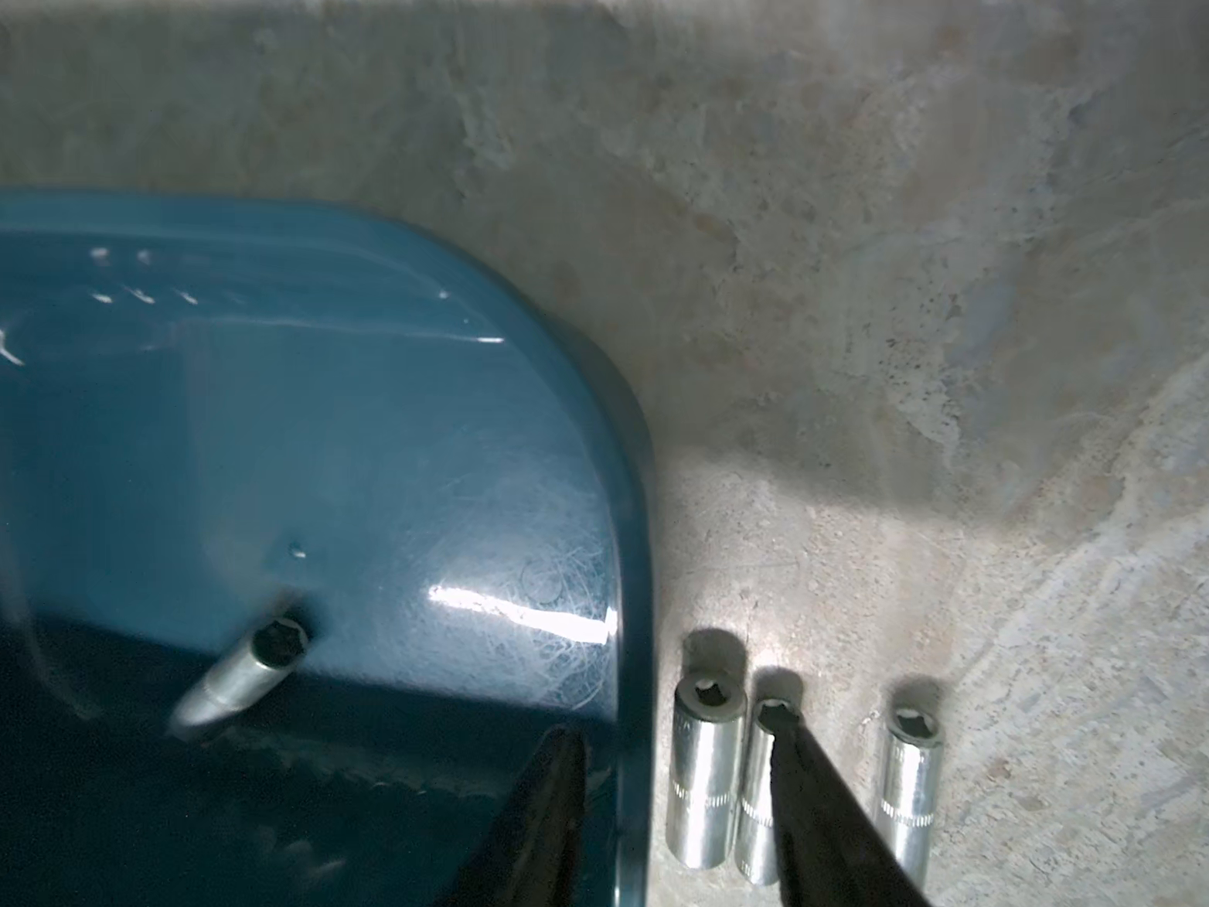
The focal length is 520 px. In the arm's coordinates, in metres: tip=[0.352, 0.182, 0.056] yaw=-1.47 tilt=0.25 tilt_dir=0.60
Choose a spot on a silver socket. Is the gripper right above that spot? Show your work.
Silver socket: at (710, 713)
Spot straight below the gripper: (693, 604)
Gap right in the picture ≈ 0.006 m
Gap up in the picture ≈ -0.022 m
Picture right, in the arm's axes = (cos(yaw), sin(yaw)) = (cos(-1.47), sin(-1.47)) = (0.101, -0.995)
Picture up, in the arm's axes = (-sin(yaw), cos(yaw)) = (0.995, 0.101)
Move = gap right × picture right + gap up × picture up = 0.006 × (0.101, -0.995) + (-0.022) × (0.995, 0.101) = (-0.021, -0.008) m
Target = tip + move = (0.352, 0.182) + (-0.021, -0.008) = (0.331, 0.174) m
Length of the move = √((-0.021)² + (-0.008)²) = 0.022 m
Lined up (within 0.02 m)? 0.022 ≥ 0.02, so no
